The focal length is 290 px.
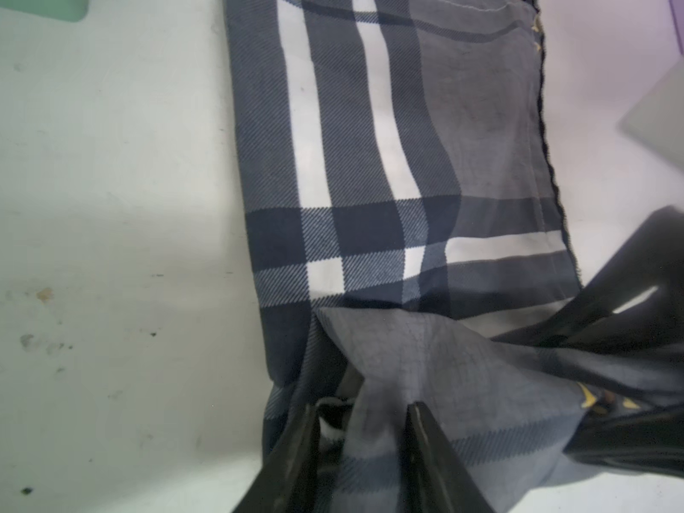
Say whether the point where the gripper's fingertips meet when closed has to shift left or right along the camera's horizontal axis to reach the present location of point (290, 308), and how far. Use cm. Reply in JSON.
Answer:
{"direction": "left", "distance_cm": 3.0}

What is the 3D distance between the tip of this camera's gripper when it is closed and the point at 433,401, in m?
0.03

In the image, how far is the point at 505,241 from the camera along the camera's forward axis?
0.17 metres

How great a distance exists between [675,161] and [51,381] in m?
0.48

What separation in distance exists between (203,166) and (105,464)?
10.9 centimetres

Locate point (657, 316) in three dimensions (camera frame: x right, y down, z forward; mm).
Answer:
(124, 22, 102)

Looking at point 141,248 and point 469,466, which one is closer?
point 469,466

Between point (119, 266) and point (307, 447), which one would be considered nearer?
point (307, 447)

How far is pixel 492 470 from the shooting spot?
0.09 meters

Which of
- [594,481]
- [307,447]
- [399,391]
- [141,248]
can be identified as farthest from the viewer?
[594,481]

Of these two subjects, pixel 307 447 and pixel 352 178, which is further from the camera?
pixel 352 178

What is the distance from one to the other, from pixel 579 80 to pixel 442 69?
150mm

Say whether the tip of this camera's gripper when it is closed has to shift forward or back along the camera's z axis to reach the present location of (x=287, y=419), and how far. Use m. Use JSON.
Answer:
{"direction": "forward", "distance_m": 0.026}

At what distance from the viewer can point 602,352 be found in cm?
11.8

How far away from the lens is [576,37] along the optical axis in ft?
0.76

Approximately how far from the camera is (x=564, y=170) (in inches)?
7.98

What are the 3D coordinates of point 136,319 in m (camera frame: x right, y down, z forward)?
(-0.077, 0.022, 0.116)

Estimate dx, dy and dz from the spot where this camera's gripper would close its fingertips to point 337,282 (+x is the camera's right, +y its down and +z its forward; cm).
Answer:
(-1.0, -3.9, 3.3)

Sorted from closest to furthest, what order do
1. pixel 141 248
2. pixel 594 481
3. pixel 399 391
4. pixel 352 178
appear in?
pixel 399 391
pixel 141 248
pixel 352 178
pixel 594 481

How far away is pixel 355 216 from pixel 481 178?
0.09m

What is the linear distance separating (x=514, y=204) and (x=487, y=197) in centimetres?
2.4

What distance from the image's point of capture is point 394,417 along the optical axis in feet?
0.30

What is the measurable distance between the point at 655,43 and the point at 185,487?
0.52 metres

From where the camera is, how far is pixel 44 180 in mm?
114

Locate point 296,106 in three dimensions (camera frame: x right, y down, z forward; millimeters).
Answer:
(-21, -69, 143)

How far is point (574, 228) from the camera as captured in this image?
0.20 meters

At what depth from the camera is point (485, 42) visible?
0.19m
